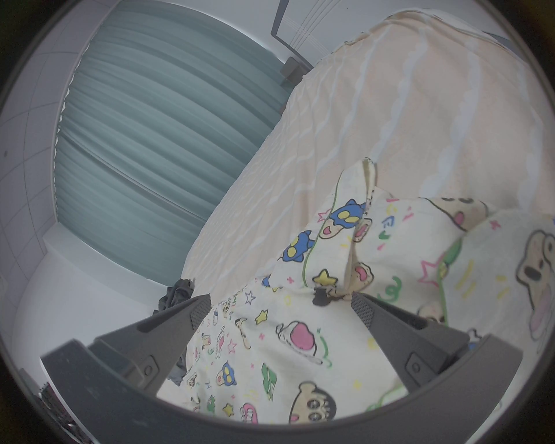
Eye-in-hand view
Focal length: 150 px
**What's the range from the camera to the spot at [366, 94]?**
145 mm

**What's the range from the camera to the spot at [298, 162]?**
298 mm

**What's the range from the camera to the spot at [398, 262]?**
85 mm

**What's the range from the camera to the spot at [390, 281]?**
85 mm

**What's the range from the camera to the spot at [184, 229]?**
1594 mm

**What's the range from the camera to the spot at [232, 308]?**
240 mm

